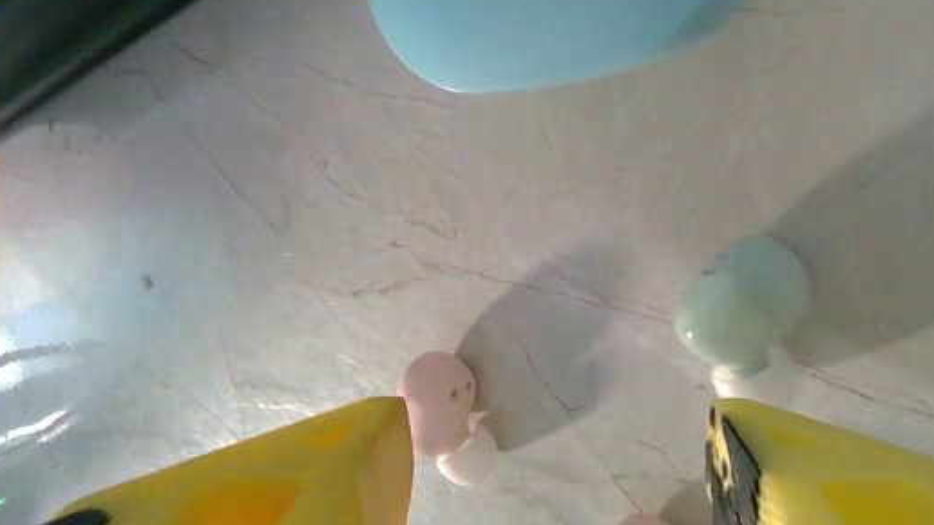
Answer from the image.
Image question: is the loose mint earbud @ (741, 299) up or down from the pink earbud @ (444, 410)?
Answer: up
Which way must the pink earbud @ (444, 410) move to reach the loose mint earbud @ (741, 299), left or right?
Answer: right
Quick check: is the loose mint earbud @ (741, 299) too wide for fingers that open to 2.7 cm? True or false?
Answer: false
